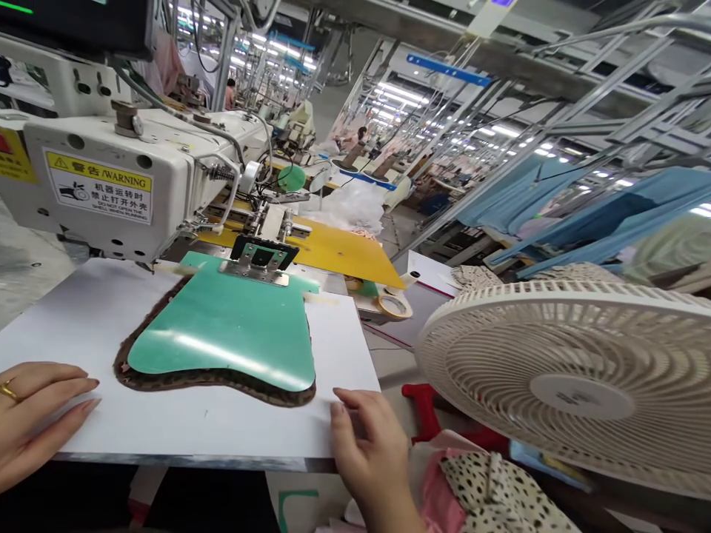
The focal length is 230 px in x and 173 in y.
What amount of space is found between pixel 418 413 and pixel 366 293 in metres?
1.025

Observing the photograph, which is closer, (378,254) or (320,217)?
(378,254)

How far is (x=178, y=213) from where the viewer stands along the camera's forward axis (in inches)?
7.34

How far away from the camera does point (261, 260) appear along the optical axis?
0.376 meters

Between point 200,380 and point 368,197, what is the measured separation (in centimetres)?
88.4

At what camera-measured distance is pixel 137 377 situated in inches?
7.45

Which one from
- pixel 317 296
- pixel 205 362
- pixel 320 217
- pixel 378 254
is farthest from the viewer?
pixel 320 217

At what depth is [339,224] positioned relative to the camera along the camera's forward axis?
0.933m

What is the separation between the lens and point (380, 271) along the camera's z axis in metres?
0.693

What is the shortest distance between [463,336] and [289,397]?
265mm

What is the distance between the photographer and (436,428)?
116.9 centimetres

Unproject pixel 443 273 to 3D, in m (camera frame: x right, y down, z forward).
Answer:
(0.453, 0.051, 1.489)

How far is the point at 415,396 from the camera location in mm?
1301

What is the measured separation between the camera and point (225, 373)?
0.243 metres

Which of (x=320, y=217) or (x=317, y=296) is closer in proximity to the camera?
(x=317, y=296)

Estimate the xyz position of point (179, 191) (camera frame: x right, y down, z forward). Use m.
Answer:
(-0.152, -0.090, 0.169)

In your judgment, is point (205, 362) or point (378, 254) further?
point (378, 254)

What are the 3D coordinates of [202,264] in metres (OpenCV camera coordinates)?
(-0.240, -0.004, 0.321)

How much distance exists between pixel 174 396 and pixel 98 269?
26.5cm

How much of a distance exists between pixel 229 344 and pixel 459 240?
438.8 centimetres

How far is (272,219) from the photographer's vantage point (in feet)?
1.421

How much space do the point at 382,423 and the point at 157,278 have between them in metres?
0.375

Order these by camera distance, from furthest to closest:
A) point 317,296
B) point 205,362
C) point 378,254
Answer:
point 378,254, point 317,296, point 205,362
